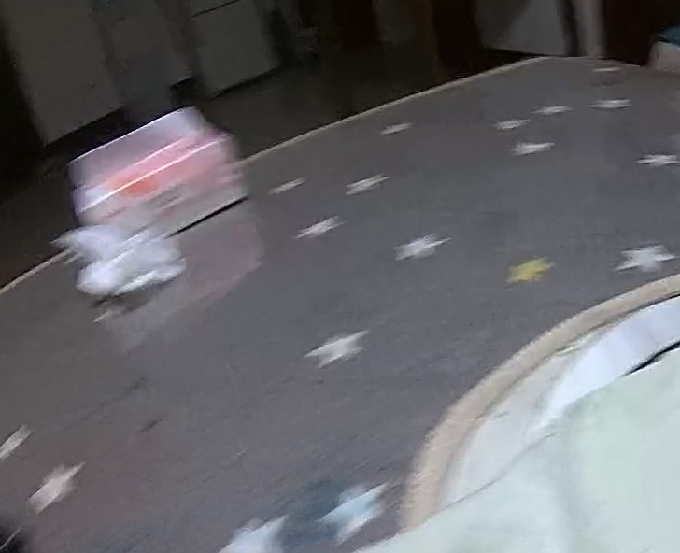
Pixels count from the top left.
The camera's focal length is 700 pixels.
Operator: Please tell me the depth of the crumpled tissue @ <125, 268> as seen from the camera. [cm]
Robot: 47.1 cm
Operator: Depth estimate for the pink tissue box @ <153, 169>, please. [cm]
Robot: 54.2 cm
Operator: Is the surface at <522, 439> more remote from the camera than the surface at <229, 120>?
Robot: no
